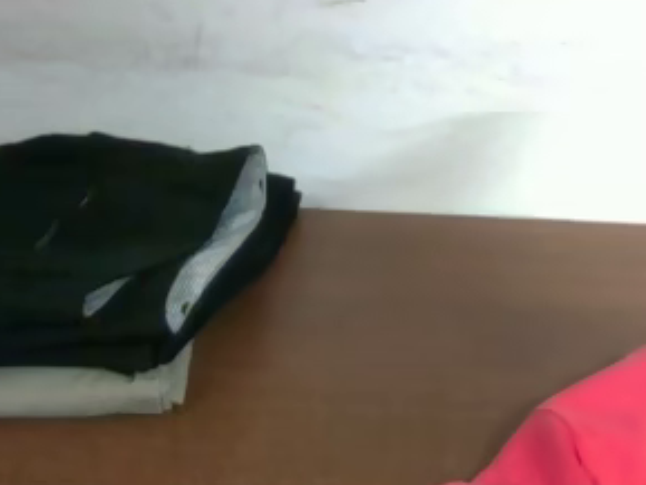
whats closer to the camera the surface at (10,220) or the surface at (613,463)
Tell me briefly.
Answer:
That would be the surface at (613,463).
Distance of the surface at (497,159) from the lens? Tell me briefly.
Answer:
Around 601 millimetres.
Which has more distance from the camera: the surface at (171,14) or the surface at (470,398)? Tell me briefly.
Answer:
Farther: the surface at (171,14)
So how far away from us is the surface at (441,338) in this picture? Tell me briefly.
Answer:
447 millimetres, roughly.
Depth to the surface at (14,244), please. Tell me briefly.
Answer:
Depth: 432 millimetres.
